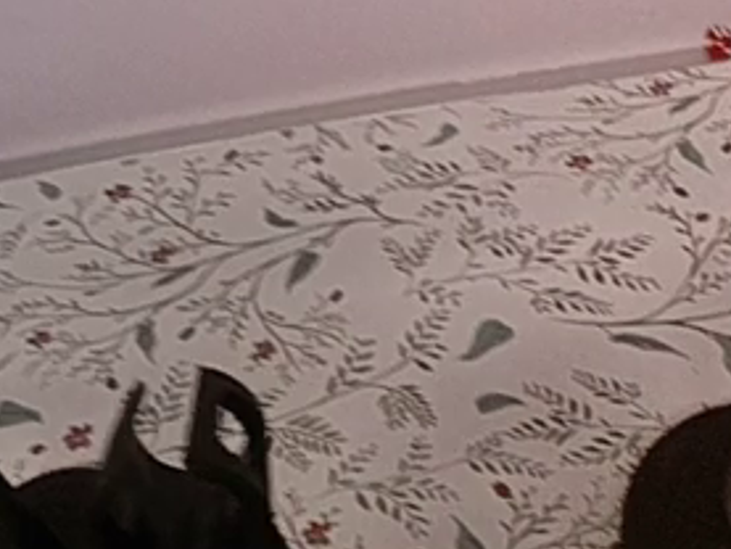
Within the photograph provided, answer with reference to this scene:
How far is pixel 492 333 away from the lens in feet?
1.514

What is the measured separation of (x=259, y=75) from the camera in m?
0.617

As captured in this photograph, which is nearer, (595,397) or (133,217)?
(595,397)

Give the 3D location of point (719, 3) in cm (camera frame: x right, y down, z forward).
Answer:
(26.1, -18.8, 59.9)

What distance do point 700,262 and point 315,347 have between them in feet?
0.701

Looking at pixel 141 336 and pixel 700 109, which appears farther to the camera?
pixel 700 109

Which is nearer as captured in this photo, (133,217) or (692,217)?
(692,217)

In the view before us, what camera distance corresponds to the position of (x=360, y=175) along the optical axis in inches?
21.99

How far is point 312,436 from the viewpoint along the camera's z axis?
43.3 cm

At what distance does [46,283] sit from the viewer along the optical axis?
1.756 ft

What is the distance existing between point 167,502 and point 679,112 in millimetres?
468

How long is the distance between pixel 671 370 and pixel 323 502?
0.591ft

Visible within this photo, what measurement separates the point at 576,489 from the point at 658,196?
0.643 ft

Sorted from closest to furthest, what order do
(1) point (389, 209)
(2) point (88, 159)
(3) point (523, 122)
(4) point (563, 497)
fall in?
1. (4) point (563, 497)
2. (1) point (389, 209)
3. (3) point (523, 122)
4. (2) point (88, 159)

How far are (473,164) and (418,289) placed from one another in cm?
10.4

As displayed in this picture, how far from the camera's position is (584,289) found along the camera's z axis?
0.470 m

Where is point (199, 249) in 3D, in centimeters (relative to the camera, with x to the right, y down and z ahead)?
(-10.0, -1.5, 53.5)

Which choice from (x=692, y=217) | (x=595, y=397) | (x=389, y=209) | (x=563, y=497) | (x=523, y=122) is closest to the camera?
(x=563, y=497)

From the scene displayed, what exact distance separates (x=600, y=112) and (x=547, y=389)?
0.217m

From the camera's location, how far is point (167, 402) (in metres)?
0.460

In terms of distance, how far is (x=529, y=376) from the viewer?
17.28 inches

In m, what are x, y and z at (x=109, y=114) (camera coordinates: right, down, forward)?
(-0.186, -0.117, 0.632)

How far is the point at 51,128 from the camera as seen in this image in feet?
2.084
